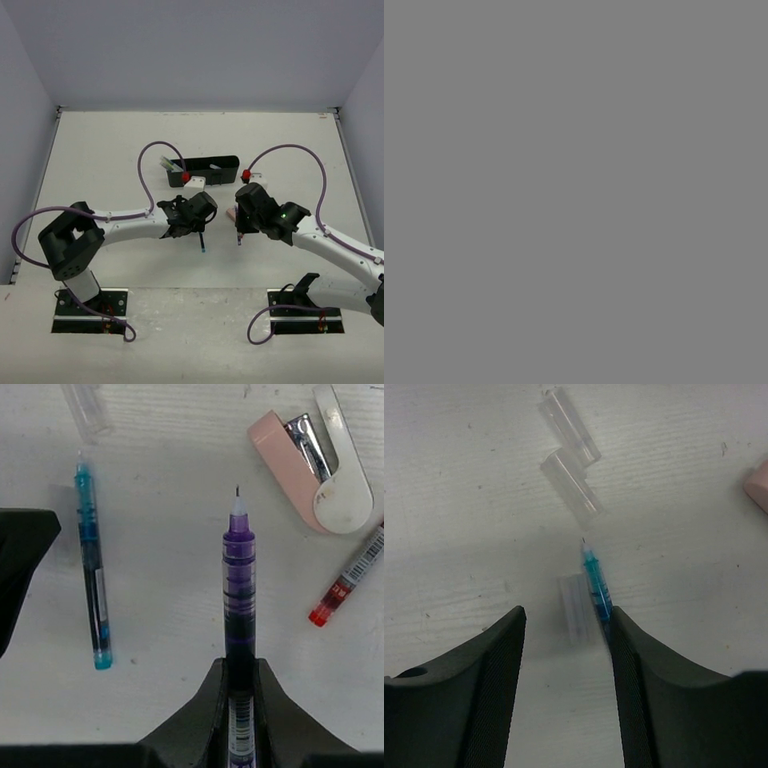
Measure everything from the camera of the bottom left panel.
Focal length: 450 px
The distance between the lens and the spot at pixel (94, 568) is 0.259 metres.
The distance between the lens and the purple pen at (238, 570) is 0.123 metres.
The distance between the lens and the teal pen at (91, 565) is 0.258 metres.
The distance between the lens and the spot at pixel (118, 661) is 0.271 metres.
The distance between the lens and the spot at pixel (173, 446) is 0.238 metres.
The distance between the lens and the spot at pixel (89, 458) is 0.254 metres.
